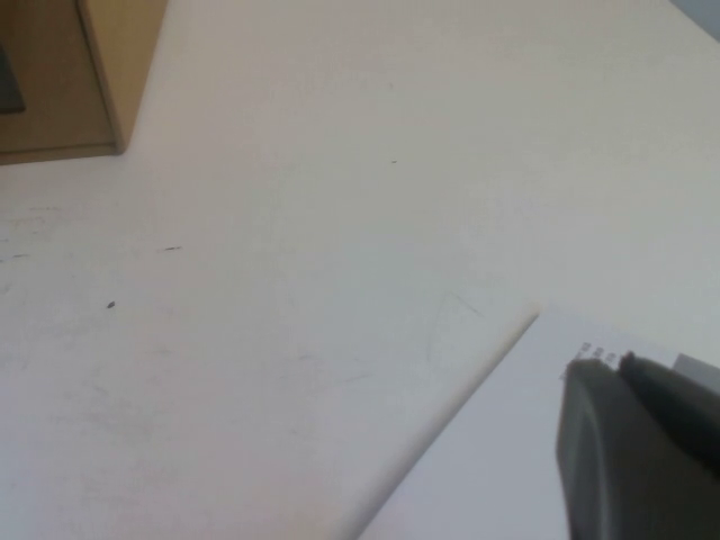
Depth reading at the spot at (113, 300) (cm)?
Approximately 33.5 centimetres.

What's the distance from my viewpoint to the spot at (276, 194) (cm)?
That's 39.9 centimetres.

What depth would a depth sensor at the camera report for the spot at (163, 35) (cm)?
I'd say 58.7 centimetres.

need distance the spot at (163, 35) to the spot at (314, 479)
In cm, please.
Around 46.1 centimetres.

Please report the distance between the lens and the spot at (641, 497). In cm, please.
Close to 7.4 centimetres.

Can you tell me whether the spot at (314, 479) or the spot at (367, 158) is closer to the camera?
The spot at (314, 479) is in front.

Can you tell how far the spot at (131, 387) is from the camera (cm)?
It's 29.2 centimetres away.

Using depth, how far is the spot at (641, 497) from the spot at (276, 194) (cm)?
About 34.2 centimetres, straight-line.

